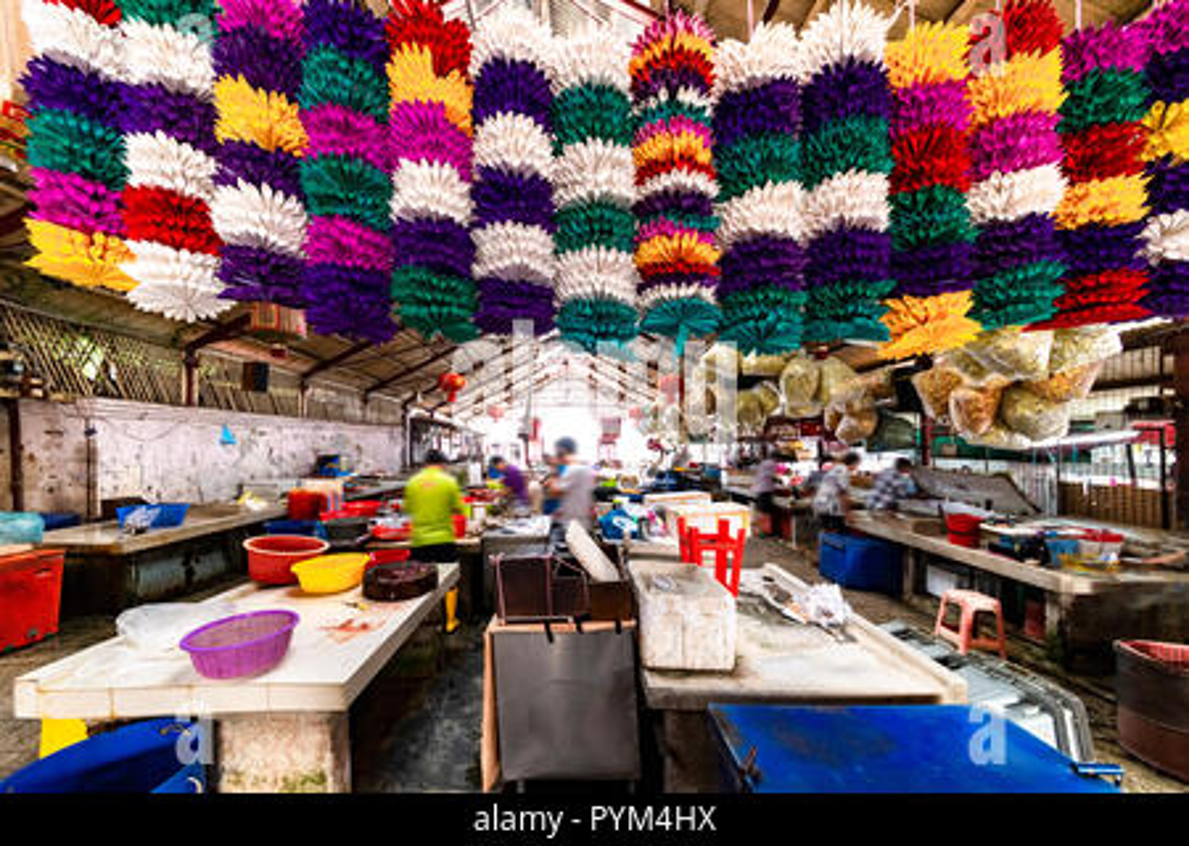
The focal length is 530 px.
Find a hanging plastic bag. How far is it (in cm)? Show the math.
Pixel: (167, 625)
Edge pixels: (120, 635), (233, 609)
Span in pixels = sqrt((233 - 120)^2 + (635 - 609)^2) = 116 px
Actual span ≈ 28.5 cm
Depth = focal length * actual span / span in pixels = 530 * 28.5 / 116 = 130.2 cm
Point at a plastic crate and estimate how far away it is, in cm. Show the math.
Pixel: (860, 561)
Edge pixels: (817, 551), (902, 575)
Span in pixels = sqrt((902 - 817)^2 + (575 - 551)^2) = 88 px
Actual span ≈ 67.3 cm
Depth = focal length * actual span / span in pixels = 530 * 67.3 / 88 = 405.3 cm
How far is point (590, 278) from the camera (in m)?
0.807
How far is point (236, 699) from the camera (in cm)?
110.6
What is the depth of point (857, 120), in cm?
80.0
